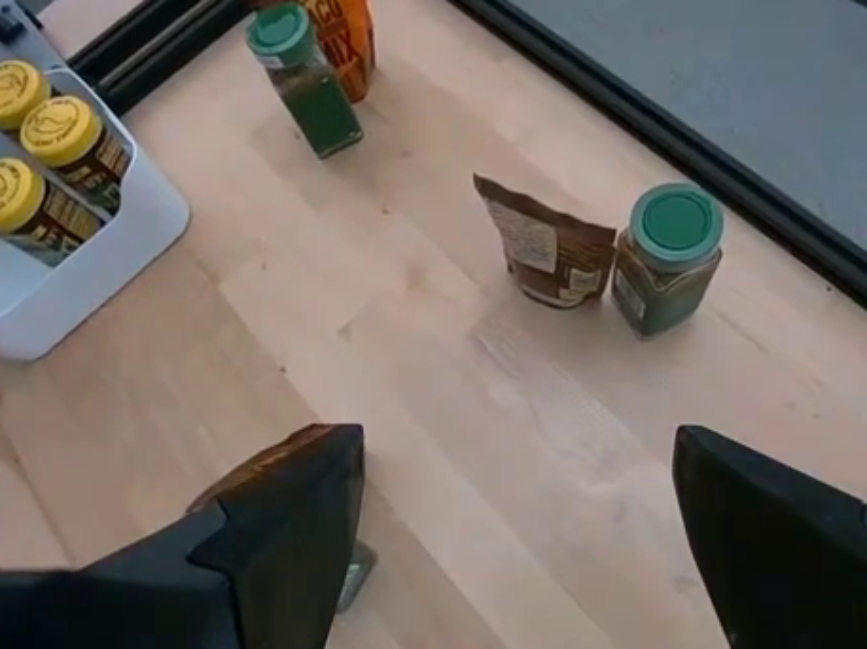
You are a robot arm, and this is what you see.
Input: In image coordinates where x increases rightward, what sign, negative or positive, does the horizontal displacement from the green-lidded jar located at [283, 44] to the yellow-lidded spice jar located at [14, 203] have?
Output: Negative
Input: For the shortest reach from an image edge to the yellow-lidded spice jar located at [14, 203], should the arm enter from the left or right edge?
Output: Left
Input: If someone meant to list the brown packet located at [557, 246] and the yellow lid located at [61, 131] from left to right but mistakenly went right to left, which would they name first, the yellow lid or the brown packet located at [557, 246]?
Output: The brown packet
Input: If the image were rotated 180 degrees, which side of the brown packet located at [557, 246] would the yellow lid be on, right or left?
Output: Right
